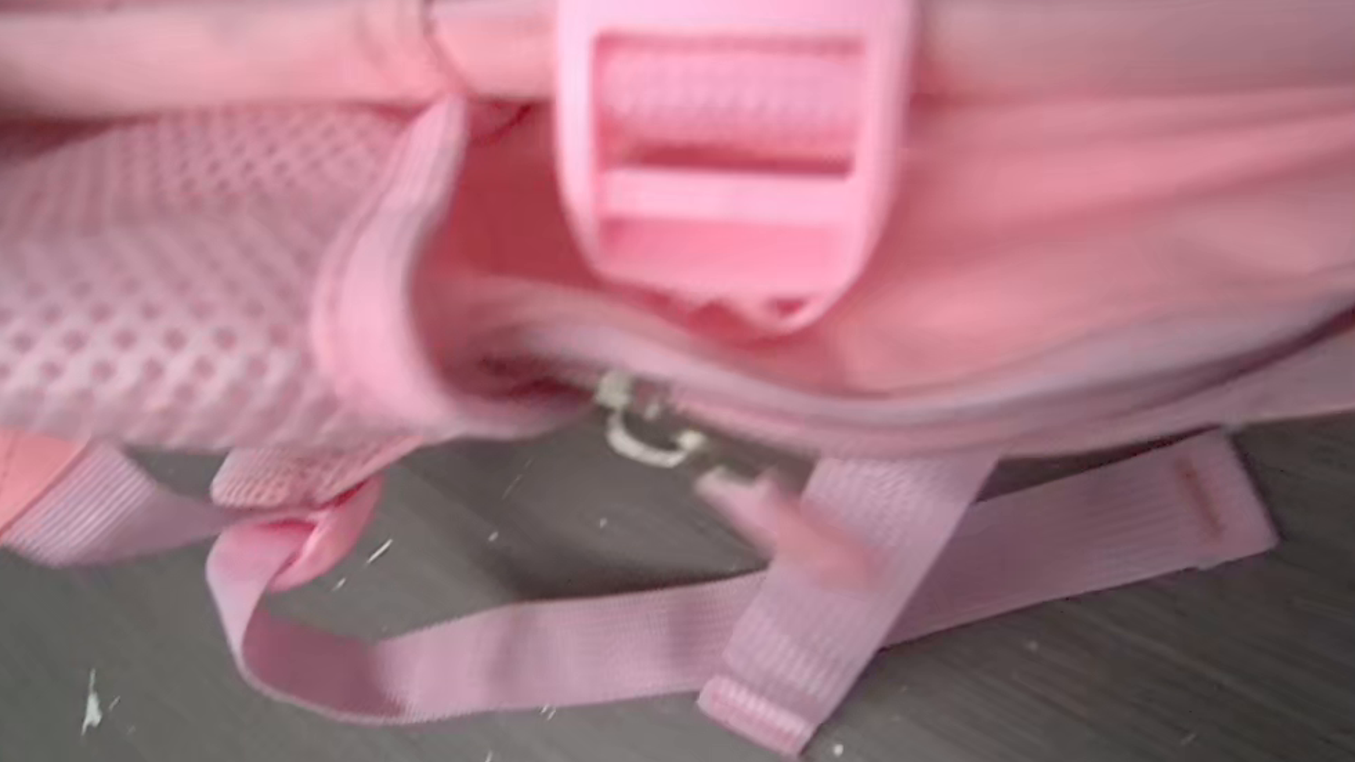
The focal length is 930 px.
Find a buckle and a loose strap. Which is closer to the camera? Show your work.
Buckle: pixel (733, 133), depth ≈ 9.7 cm
Loose strap: pixel (509, 642), depth ≈ 26.6 cm
Compare the depths: 9.7 < 26.6
Answer: buckle
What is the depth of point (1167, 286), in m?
0.10
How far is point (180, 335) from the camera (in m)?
0.09
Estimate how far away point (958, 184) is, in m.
0.10
